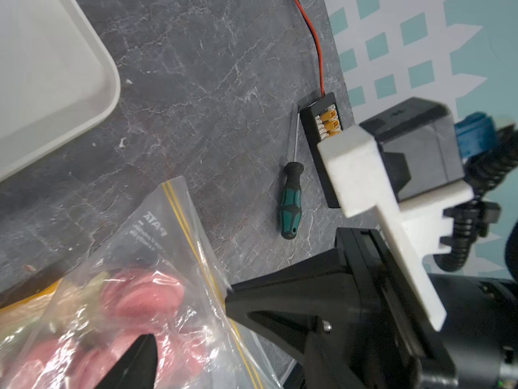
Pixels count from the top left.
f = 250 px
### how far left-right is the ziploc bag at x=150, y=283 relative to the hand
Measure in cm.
5.4 cm left

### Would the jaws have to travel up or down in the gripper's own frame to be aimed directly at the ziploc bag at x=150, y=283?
down

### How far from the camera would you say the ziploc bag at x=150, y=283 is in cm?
17.7 cm

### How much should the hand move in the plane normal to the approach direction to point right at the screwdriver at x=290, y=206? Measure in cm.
7.3 cm right, then 4.3 cm down

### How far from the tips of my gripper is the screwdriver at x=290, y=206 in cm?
21.5 cm

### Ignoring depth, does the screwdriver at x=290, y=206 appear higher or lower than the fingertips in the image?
higher

